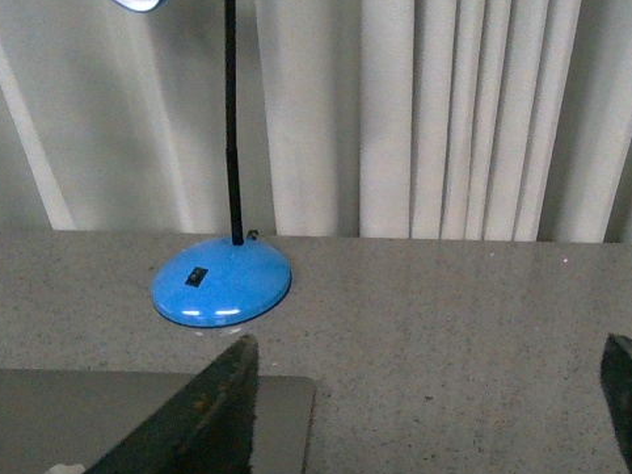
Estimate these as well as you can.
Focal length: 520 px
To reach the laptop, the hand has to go left.
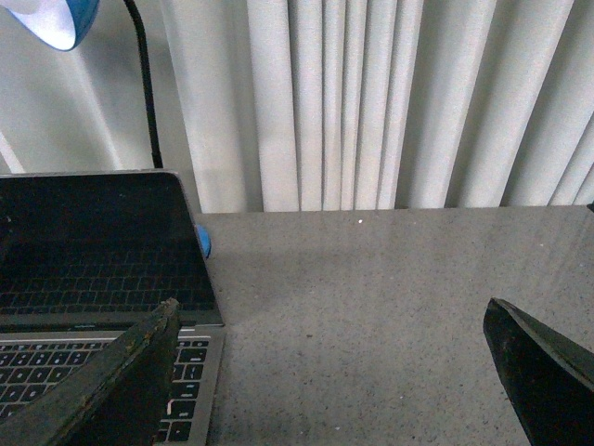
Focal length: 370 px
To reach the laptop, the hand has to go left.
